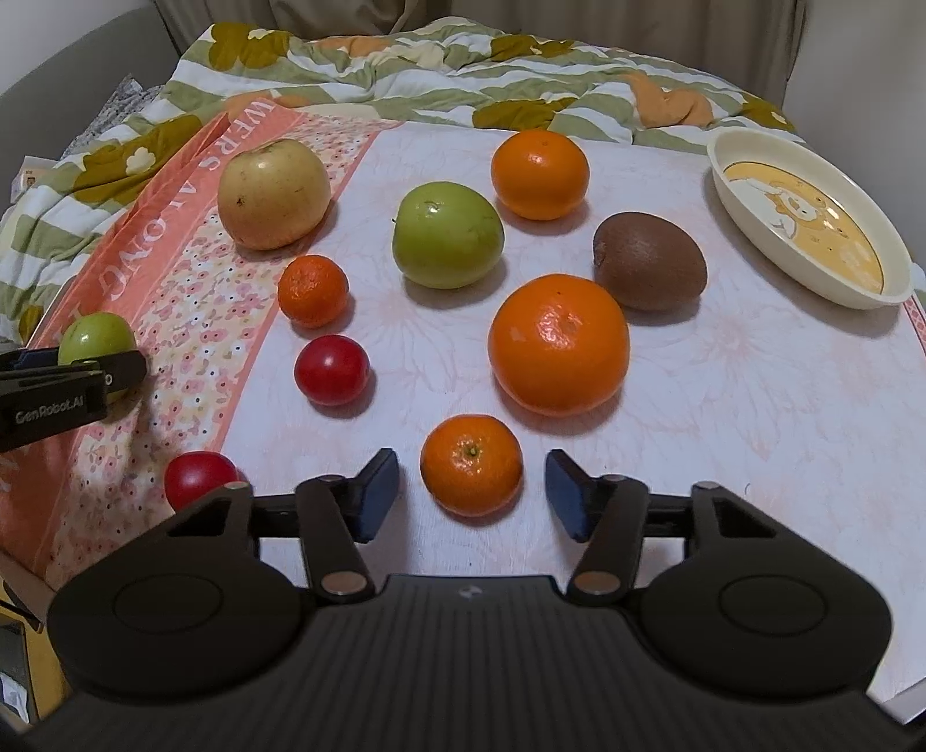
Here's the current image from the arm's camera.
Scanning this photo from top to bottom, which of the red cherry tomato at (333, 367) or the round green apple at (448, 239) do you reach last?
=> The red cherry tomato.
To push the bowl at (782, 215) aside, should the gripper travel along the right or left part of the frame?
=> Right.
If a hand at the photo's centre reaches for the bowl at (782, 215), does it go left or right?
=> Right.
After applying np.flipud to the image, which would appear higher, the red cherry tomato at (333, 367) or the round green apple?
=> The red cherry tomato.
